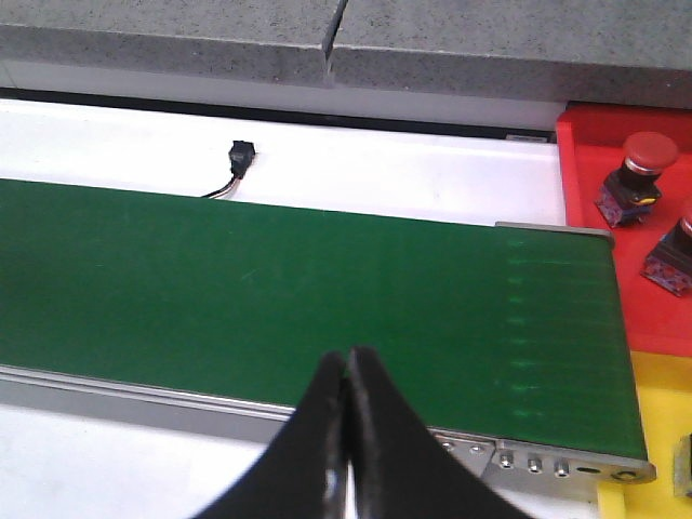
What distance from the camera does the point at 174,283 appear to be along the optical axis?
0.35 metres

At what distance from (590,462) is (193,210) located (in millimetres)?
297

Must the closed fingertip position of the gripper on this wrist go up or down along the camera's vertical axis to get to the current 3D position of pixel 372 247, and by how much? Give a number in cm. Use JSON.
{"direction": "up", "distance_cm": 3.2}

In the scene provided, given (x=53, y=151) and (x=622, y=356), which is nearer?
(x=622, y=356)

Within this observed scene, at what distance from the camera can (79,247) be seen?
1.235ft

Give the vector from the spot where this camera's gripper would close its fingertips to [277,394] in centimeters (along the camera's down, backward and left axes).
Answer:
(5.2, -18.7, 4.0)

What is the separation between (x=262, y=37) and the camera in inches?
18.99

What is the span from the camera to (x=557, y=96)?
470 mm

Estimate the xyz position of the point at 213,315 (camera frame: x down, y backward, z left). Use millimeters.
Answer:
(43, -338, 82)

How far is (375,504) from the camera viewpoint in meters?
0.06

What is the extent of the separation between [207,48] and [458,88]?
0.764 ft

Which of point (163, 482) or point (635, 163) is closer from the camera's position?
point (163, 482)

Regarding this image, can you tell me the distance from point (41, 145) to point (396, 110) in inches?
14.39

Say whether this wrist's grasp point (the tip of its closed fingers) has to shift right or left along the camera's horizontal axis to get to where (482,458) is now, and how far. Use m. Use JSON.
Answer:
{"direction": "right", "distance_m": 0.074}

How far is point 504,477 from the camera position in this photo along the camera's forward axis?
0.33m

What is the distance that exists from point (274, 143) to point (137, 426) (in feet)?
0.97

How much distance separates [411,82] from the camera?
0.48 m

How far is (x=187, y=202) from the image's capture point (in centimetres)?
39.5

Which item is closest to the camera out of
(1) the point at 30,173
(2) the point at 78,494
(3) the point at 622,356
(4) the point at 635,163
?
(3) the point at 622,356

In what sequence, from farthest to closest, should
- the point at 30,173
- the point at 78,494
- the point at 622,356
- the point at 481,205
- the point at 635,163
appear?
the point at 30,173, the point at 481,205, the point at 635,163, the point at 78,494, the point at 622,356

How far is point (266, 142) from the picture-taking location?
540 millimetres

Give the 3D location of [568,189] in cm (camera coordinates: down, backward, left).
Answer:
(-4.7, -43.9, -18.5)

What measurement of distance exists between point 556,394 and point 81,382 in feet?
0.89

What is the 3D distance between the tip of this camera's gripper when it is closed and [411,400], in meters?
0.19

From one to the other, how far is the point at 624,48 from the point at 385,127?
0.717ft

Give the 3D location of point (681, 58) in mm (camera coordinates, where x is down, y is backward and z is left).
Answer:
(-153, -435, -275)

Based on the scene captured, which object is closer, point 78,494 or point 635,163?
point 78,494
